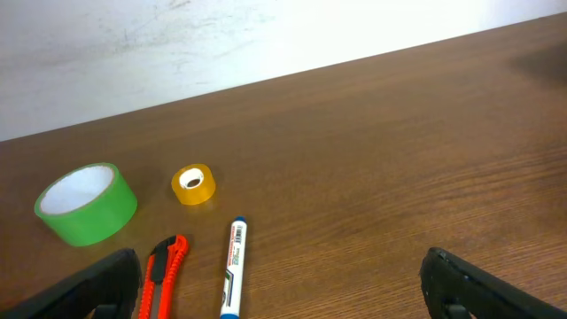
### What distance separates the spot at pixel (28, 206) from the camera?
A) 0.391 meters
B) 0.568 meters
A

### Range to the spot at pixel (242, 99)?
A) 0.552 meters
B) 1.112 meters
A

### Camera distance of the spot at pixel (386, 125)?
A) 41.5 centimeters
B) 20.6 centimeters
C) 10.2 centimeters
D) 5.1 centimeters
A

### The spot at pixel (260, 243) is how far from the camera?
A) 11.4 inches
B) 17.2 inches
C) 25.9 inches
A

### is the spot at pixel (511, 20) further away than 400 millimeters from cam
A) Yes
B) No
A

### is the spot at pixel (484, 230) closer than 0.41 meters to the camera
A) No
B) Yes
B

